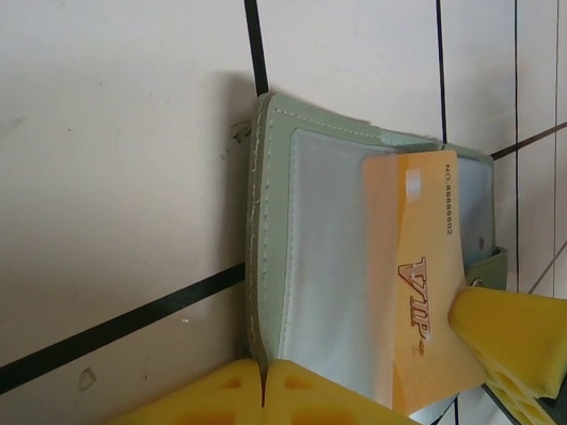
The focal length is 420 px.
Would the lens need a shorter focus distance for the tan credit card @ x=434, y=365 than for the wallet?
no
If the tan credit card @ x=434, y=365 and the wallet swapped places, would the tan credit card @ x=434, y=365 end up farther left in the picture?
yes
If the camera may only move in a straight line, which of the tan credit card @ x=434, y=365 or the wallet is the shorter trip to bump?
the wallet
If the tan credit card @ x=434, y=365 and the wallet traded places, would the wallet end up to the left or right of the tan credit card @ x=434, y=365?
right
